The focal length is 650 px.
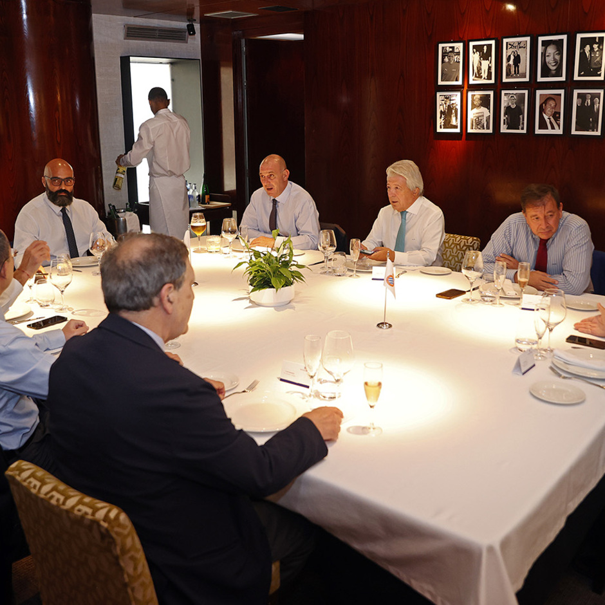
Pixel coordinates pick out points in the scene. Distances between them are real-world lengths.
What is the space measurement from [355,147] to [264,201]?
6.67 feet

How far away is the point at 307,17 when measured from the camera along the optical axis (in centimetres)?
671

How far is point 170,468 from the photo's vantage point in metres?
1.45

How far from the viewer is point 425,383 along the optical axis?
6.89 feet

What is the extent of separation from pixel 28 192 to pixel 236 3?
9.06ft

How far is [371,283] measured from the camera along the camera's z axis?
347 cm

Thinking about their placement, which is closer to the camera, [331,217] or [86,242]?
[86,242]

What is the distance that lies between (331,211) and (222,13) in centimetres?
260

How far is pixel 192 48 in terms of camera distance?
327 inches

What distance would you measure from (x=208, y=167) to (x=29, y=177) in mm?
3006

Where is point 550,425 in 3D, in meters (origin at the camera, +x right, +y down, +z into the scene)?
(0.69, 0.34, 1.80)

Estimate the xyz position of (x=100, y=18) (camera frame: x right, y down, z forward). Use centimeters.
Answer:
(-230, -322, 738)

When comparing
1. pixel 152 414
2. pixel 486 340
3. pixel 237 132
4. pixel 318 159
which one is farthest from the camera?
pixel 237 132

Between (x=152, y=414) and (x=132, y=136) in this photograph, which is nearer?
(x=152, y=414)

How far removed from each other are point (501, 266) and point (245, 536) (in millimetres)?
1843

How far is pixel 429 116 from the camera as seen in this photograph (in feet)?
19.6

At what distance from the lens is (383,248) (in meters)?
4.01

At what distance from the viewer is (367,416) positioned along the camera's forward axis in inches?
73.9

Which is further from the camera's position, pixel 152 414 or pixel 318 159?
pixel 318 159

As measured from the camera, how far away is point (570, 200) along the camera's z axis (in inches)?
203

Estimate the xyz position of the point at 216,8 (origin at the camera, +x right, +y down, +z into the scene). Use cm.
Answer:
(-91, -312, 691)

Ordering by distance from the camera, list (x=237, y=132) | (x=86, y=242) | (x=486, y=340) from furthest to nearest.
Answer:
(x=237, y=132) → (x=86, y=242) → (x=486, y=340)

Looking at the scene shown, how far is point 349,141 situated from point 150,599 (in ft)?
19.4
